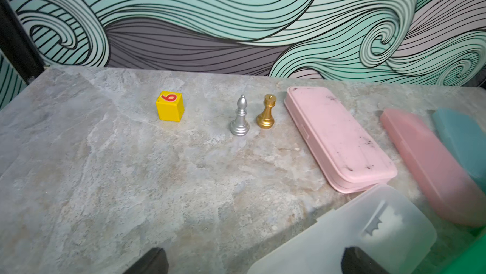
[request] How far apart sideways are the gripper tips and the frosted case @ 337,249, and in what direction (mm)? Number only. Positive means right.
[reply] +80
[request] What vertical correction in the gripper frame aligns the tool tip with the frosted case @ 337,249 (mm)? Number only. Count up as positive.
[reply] -76
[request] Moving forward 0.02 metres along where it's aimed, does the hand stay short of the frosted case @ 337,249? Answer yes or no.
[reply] Yes.
